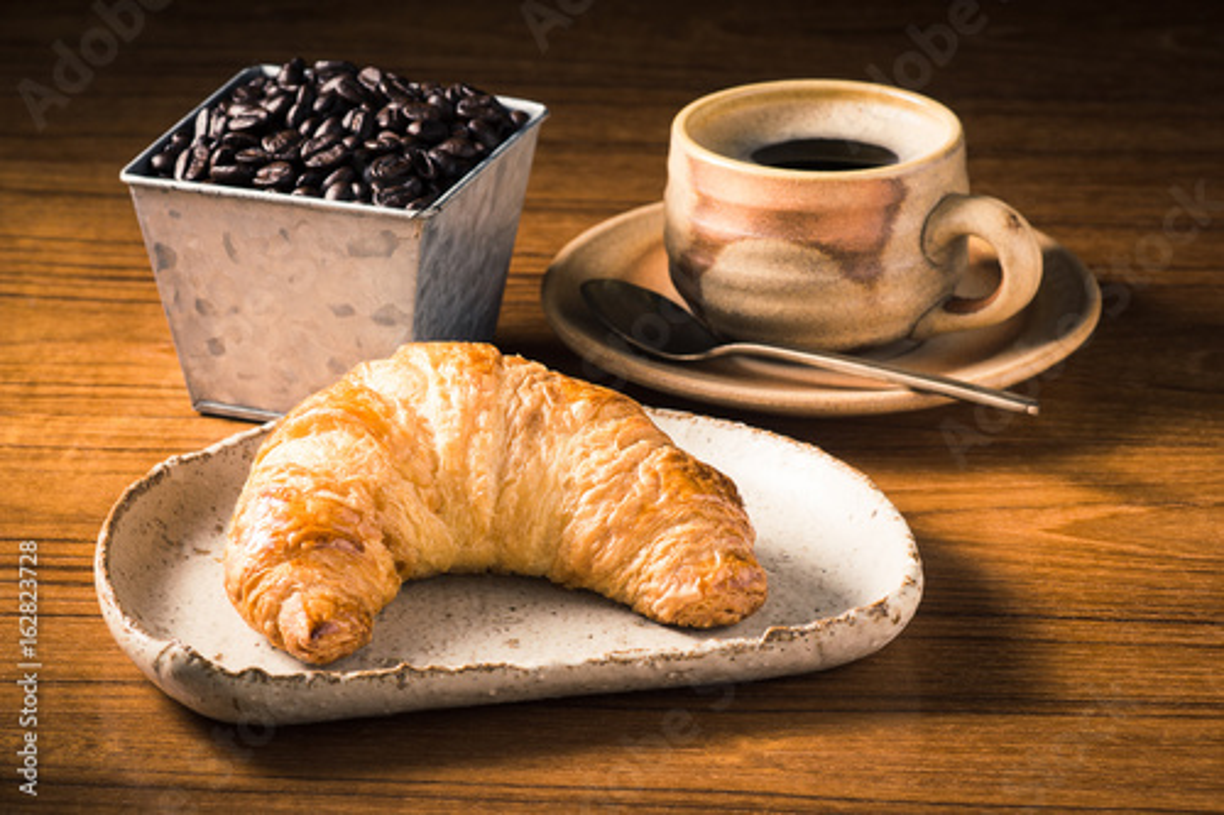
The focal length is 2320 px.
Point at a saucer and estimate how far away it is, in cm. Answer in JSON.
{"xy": [806, 385], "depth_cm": 64.0}
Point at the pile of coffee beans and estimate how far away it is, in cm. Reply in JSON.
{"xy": [339, 138], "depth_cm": 63.1}
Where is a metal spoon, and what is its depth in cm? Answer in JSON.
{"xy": [703, 343], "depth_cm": 65.5}
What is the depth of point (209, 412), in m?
0.65
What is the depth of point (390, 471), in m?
0.55
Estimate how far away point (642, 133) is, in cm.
85.4
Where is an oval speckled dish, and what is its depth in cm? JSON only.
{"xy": [507, 617], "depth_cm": 54.9}
